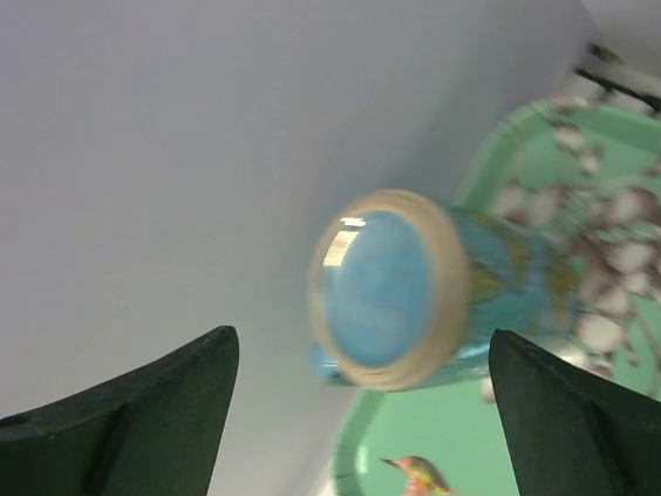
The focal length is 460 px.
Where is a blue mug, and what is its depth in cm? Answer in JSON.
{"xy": [415, 280], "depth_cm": 17.1}
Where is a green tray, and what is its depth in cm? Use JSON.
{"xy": [639, 194], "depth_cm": 22.5}
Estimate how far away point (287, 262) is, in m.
0.23
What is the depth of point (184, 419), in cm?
10.6
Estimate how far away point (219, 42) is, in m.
0.15
